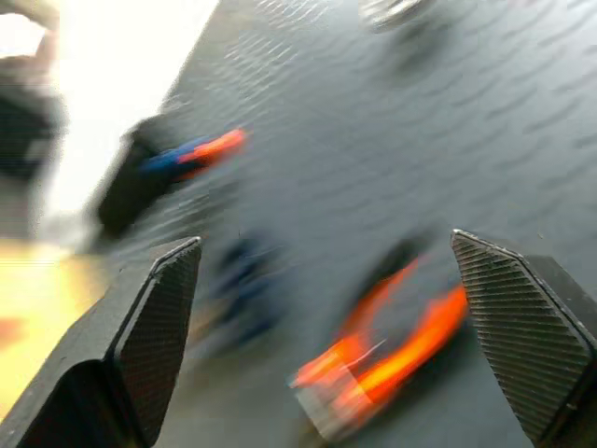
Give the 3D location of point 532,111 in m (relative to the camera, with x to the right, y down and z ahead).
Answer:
(0.128, -0.060, 0.197)

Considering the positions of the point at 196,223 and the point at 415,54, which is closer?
the point at 415,54

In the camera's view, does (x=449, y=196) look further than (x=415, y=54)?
No

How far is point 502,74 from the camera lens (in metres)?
0.21

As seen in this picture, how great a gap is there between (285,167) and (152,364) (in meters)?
0.26

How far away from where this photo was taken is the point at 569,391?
2.46 inches

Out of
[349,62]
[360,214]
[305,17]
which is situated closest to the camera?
[360,214]

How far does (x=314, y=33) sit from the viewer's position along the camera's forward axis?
13.98 inches

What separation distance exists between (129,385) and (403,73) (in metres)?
0.27

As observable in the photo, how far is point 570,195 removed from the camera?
0.17 m

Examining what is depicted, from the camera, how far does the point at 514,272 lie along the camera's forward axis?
0.251 ft

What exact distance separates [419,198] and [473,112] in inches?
2.36

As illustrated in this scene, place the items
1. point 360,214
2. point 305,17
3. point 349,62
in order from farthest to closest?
1. point 305,17
2. point 349,62
3. point 360,214

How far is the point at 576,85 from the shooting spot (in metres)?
0.19

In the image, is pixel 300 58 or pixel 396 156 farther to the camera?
pixel 300 58

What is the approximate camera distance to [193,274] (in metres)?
0.10

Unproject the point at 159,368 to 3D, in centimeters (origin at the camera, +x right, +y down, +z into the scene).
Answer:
(-2.7, 2.9, 7.2)

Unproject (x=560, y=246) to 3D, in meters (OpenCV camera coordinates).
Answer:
(0.124, 0.011, 0.170)

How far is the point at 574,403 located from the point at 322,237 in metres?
0.21

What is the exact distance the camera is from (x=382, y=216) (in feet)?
0.79

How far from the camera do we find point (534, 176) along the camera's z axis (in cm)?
18.7

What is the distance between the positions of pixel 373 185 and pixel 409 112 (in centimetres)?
5.5

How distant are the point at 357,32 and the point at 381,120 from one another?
0.10 m
